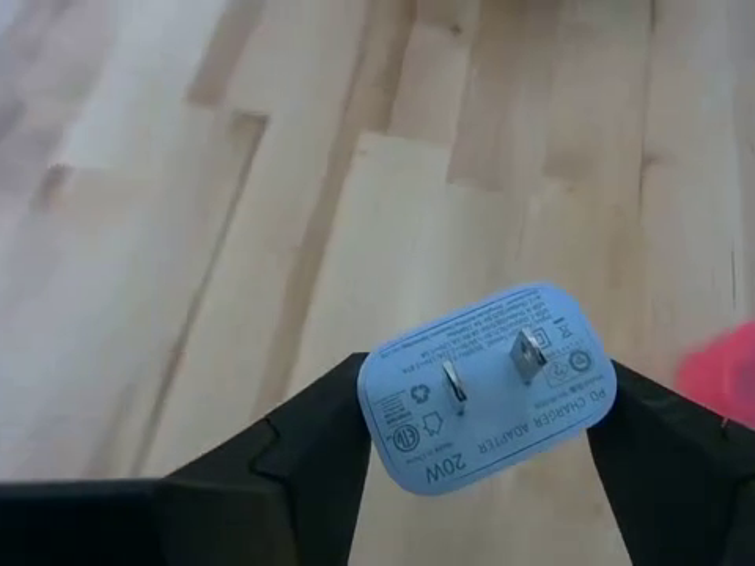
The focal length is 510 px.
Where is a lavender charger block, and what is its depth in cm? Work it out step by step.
Location: (486, 385)
Opposite edges: (374, 438), (599, 336)
Size in pixels = √((599 - 374)² + (438 - 336)²) = 247 px
Physical size ≈ 3.9 cm
Distance = focal length × physical size / size in pixels = 510 × 3.9 / 247 = 8.1 cm
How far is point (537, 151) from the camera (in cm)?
21.7
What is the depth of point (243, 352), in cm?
18.1
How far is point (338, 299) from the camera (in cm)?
19.0
